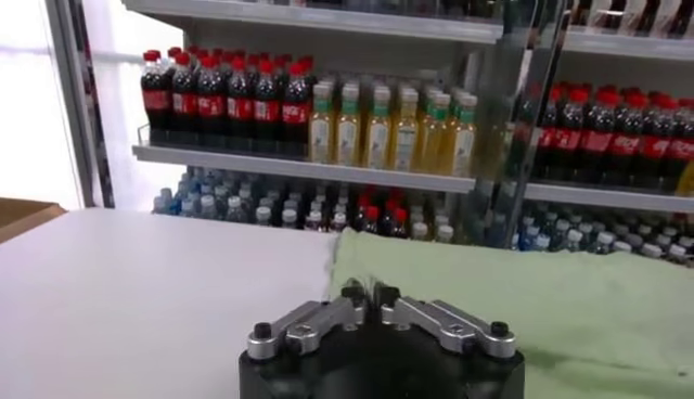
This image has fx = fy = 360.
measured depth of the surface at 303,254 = 0.357 m
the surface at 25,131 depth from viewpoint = 1.616 m
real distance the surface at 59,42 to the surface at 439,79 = 1.519 m
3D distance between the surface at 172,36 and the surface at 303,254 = 1.408 m
